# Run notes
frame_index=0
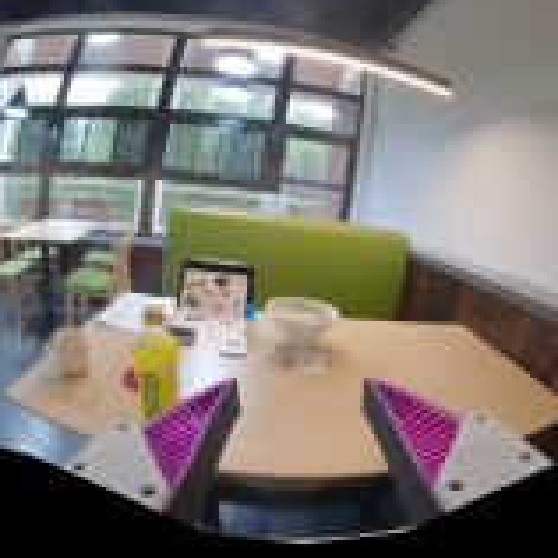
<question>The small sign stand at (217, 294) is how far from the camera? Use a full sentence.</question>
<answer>Looking through the camera, the small sign stand at (217, 294) is about 99.1 cm away.</answer>
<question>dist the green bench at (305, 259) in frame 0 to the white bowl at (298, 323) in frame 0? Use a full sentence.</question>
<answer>The green bench at (305, 259) in frame 0 and the white bowl at (298, 323) in frame 0 are 88.7 cm apart.</answer>
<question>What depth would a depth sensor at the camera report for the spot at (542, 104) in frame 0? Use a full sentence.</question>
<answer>Relative to the camera, the spot at (542, 104) in frame 0 sits at a depth of 79.7 cm.</answer>
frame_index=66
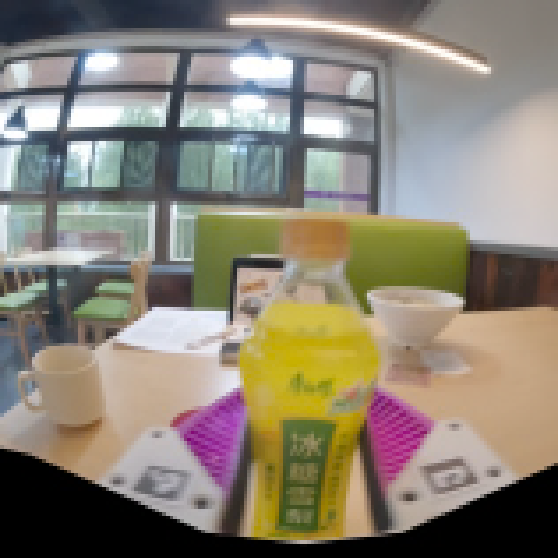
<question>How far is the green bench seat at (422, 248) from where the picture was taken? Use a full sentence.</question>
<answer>From where the picture was taken, the green bench seat at (422, 248) is about 137.2 cm away.</answer>
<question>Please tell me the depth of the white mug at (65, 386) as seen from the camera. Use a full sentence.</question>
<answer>The distance between the lens and the white mug at (65, 386) is 24.0 cm.</answer>
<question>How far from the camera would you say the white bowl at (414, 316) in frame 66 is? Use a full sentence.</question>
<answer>The range from the camera to the white bowl at (414, 316) in frame 66 is 50.5 cm.</answer>
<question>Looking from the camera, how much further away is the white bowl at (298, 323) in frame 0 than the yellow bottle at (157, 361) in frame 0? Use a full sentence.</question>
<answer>How much farther the white bowl at (298, 323) in frame 0 is than the yellow bottle at (157, 361) in frame 0 from the camera: 39.1 cm.</answer>
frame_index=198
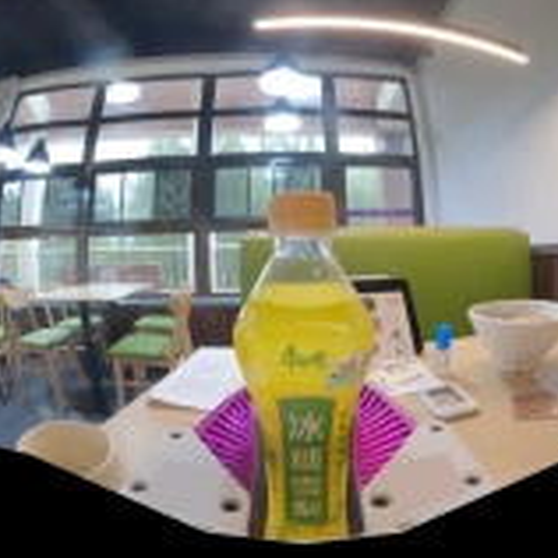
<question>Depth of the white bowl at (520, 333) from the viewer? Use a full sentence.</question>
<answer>The camera is separated from the white bowl at (520, 333) by 32.0 cm.</answer>
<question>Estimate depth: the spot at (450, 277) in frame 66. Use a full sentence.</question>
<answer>Measured from the camera, the spot at (450, 277) in frame 66 is 138.5 cm away.</answer>
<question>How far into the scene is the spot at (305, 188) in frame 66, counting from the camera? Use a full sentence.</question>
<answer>The camera is separated from the spot at (305, 188) in frame 66 by 321.9 cm.</answer>
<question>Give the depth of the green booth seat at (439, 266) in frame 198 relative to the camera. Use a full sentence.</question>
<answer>The camera's distance to the green booth seat at (439, 266) in frame 198 comes out to 115.7 cm.</answer>
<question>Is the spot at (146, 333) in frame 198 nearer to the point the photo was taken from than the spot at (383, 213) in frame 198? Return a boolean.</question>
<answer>true</answer>
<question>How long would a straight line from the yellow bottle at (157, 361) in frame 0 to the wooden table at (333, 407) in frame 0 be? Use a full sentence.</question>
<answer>The wooden table at (333, 407) in frame 0 lies at a distance from the yellow bottle at (157, 361) in frame 0 of about 36.2 cm.</answer>
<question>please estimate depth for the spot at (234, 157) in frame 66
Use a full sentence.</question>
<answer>From where the picture was taken, the spot at (234, 157) in frame 66 is about 306.8 cm away.</answer>
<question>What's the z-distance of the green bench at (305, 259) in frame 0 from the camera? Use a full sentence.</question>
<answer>The scene depth at the green bench at (305, 259) in frame 0 is 162.7 cm.</answer>
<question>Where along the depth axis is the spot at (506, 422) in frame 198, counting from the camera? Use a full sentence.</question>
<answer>Along the camera's viewing axis, the spot at (506, 422) in frame 198 is 22.2 cm out.</answer>
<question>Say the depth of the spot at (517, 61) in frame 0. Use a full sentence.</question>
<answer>The spot at (517, 61) in frame 0 is at a depth of 86.7 cm.</answer>
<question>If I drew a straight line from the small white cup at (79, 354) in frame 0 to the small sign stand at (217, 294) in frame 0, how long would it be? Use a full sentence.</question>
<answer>Taking depth into account, the small white cup at (79, 354) in frame 0 and the small sign stand at (217, 294) in frame 0 are 53.2 cm apart.</answer>
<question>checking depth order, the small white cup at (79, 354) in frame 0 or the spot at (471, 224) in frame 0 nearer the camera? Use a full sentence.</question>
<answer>Of the small white cup at (79, 354) in frame 0 and the spot at (471, 224) in frame 0, the camera is closer to the small white cup at (79, 354) in frame 0.</answer>
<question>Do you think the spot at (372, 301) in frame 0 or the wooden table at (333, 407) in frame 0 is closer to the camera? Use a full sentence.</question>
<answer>Between the wooden table at (333, 407) in frame 0 and the spot at (372, 301) in frame 0, the nearer to the camera turns out to be the wooden table at (333, 407) in frame 0.</answer>
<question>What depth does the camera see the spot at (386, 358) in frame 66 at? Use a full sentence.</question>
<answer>The spot at (386, 358) in frame 66 has a depth from the camera of 51.8 cm.</answer>
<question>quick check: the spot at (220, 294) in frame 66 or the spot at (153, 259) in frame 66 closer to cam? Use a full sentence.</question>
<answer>Checking the spot at (220, 294) in frame 66 against the spot at (153, 259) in frame 66, the one with less depth is the spot at (220, 294) in frame 66.</answer>
